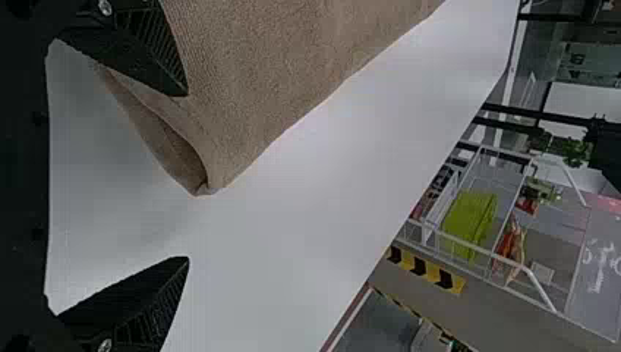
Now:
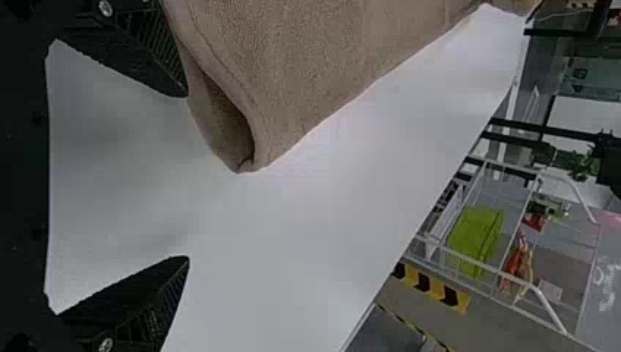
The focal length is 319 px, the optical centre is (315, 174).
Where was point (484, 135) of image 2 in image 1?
[479, 122]
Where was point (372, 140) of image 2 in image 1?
[364, 123]
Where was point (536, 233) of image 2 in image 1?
[529, 217]
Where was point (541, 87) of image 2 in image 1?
[537, 73]
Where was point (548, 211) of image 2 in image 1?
[541, 195]
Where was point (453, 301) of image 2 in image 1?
[448, 284]
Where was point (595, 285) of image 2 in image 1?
[584, 264]
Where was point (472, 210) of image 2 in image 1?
[466, 195]
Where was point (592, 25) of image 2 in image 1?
[587, 9]
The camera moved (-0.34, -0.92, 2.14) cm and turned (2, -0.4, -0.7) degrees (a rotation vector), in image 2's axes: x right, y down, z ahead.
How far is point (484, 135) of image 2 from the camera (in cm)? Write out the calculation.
Same point in image 1: (479, 122)
Lens distortion: small
With the camera's turn undone = (479, 122) rotated by (-2, 0.4, 0.7) degrees = (482, 135)
Shift in x = 482 - 484 = -2 px, too small to triangulate
Depth: about 244.2 cm
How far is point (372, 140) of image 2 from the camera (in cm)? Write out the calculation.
Same point in image 1: (364, 123)
Lens distortion: small
With the camera's turn undone = (364, 123) rotated by (-2, 0.4, 0.7) degrees = (367, 135)
Shift in x = 367 - 372 = -5 px, too small to triangulate
Depth: about 42.6 cm
